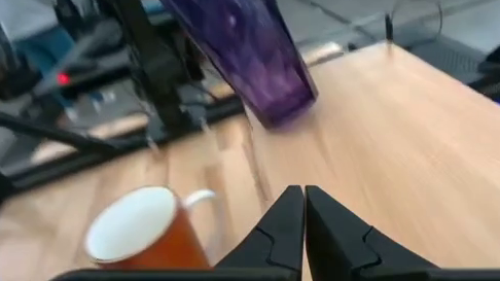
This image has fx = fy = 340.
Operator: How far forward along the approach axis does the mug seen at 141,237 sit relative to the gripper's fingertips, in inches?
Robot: That'd be 5.9 in.
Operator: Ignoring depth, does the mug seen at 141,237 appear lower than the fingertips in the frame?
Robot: Yes.
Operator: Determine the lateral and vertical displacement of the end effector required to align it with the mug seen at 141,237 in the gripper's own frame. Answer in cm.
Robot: Move the gripper 12.9 cm left and 12.7 cm down.
